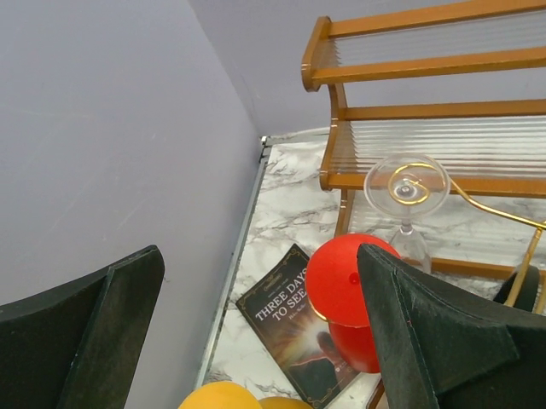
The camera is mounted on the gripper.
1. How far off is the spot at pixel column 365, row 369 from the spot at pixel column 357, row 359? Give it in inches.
1.2 inches
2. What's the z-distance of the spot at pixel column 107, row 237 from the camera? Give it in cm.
39.4 centimeters
